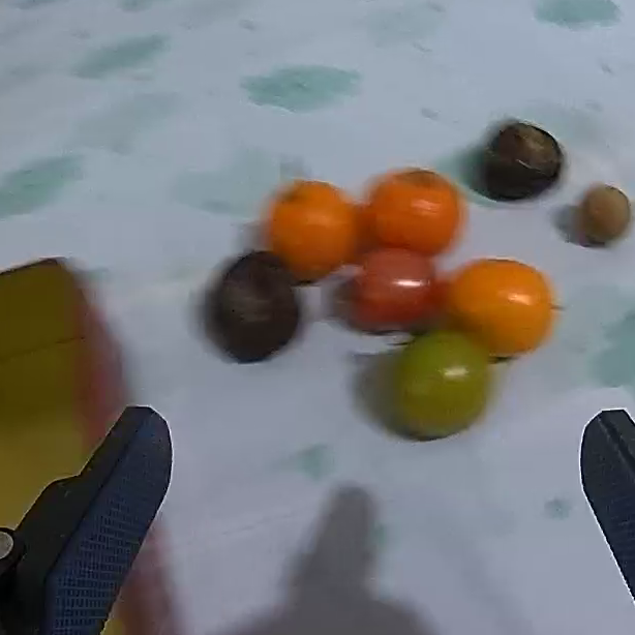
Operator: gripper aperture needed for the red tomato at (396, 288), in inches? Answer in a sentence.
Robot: A gripper closing on the red tomato at (396, 288) needs an opening of about 1.3 in.
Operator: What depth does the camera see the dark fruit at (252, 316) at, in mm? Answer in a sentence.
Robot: Seen from the camera, the dark fruit at (252, 316) lies at a depth of 224 mm.
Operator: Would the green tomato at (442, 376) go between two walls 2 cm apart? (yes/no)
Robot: no
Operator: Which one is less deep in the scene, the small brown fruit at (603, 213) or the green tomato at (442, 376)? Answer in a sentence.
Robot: Between the small brown fruit at (603, 213) and the green tomato at (442, 376), the one more in the foreground is the green tomato.
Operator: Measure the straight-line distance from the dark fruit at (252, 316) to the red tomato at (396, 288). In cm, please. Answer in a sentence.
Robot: The straight-line distance between the dark fruit at (252, 316) and the red tomato at (396, 288) is 5.2 cm.
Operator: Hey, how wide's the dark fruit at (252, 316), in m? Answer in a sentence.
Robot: The dark fruit at (252, 316) is roughly 0.038 m across.
